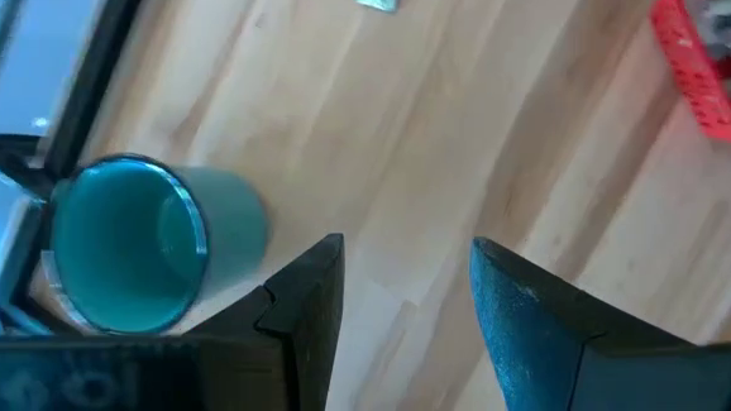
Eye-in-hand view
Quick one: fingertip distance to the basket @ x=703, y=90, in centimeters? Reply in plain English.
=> Looks like 22.7 centimeters.
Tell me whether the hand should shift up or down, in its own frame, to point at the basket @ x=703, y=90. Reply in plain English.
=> It's up in the gripper's frame.
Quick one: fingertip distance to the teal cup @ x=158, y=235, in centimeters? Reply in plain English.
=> Looks like 28.7 centimeters.
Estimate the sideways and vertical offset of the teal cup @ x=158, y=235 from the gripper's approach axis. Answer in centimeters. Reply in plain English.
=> Go 18.6 centimeters left and 9.3 centimeters down.
